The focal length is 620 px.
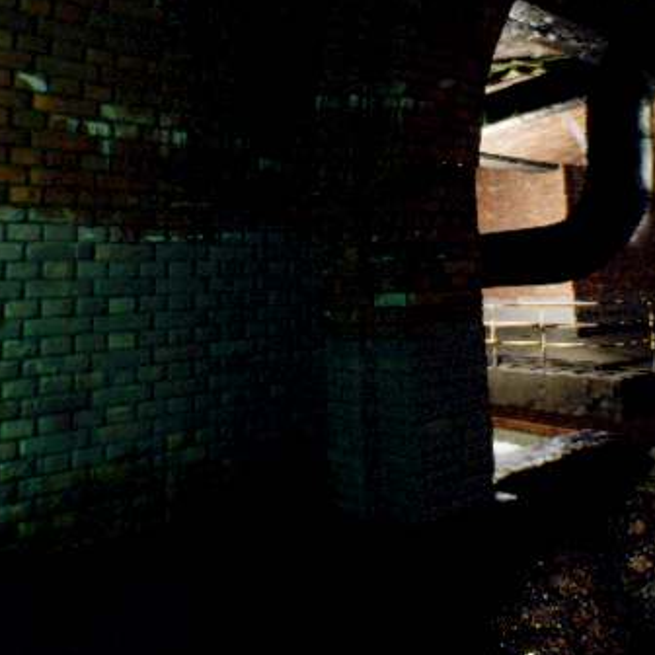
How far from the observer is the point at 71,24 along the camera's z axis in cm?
303

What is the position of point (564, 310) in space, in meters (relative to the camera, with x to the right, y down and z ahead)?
(5.43, -0.49, 14.03)

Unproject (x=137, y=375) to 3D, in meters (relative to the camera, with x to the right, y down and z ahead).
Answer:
(-0.99, 0.20, 3.48)

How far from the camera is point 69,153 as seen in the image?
3.17 metres

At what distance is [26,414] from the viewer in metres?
3.20

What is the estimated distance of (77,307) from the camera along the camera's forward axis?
328 centimetres

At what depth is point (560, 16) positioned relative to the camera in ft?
18.1

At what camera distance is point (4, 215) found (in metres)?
3.05

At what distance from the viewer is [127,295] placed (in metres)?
3.42

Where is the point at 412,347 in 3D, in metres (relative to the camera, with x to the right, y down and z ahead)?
(0.50, 0.08, 3.66)

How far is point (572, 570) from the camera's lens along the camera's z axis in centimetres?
402

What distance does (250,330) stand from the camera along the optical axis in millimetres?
3842
